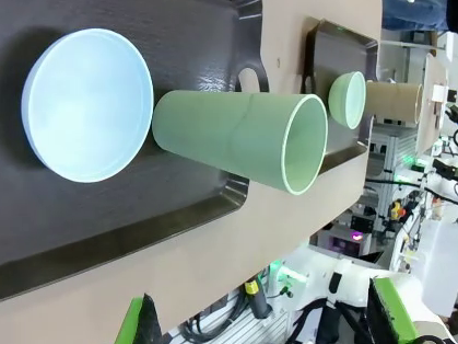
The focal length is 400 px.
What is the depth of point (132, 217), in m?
0.426
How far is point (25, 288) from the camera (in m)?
0.291
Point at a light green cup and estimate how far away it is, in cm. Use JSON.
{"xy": [241, 138], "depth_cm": 33.1}
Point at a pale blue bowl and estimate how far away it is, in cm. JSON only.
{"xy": [87, 118], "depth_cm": 31.4}
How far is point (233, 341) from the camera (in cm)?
91.2
